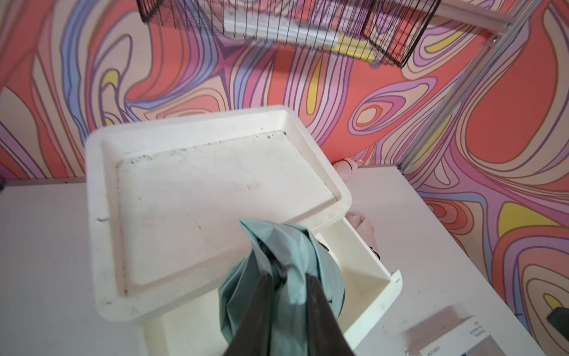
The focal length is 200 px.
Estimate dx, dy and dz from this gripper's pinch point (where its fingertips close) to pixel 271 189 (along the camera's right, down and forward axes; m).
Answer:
(-0.019, -0.033, 0.169)

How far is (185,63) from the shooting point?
16.17 inches

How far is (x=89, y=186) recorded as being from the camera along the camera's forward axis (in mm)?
189

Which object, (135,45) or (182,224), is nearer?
(182,224)

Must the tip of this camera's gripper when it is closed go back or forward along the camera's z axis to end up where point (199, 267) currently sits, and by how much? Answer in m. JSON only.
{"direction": "forward", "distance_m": 0.090}

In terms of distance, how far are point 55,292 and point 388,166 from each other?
3.127 feet

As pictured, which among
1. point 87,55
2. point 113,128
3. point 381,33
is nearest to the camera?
point 113,128

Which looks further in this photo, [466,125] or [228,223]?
[466,125]

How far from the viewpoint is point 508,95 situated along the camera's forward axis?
51.4 centimetres

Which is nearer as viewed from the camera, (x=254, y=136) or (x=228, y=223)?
(x=228, y=223)

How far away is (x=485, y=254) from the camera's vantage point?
1.866 ft

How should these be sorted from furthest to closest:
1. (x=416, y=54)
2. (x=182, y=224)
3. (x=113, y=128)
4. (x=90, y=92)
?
(x=416, y=54) → (x=90, y=92) → (x=113, y=128) → (x=182, y=224)

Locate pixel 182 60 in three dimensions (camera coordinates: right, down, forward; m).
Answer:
(-0.212, -0.219, 0.406)

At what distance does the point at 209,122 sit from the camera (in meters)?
0.278

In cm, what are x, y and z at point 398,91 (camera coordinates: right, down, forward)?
(33.3, -22.9, 58.7)

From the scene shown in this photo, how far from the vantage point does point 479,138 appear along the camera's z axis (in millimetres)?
573

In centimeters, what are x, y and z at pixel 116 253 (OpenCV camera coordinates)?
(-14.4, 6.3, 16.9)

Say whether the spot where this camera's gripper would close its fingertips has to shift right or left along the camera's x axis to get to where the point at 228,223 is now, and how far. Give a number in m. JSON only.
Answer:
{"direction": "left", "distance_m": 0.063}

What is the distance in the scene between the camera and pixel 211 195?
0.788 feet

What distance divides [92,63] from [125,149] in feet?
0.885

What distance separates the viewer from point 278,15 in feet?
1.297

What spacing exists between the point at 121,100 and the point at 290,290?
53.0cm

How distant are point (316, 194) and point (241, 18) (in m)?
0.225

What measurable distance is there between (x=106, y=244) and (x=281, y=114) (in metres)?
0.269

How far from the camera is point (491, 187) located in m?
0.551

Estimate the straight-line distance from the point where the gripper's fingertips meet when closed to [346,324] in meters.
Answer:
0.165

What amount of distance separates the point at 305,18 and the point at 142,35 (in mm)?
313
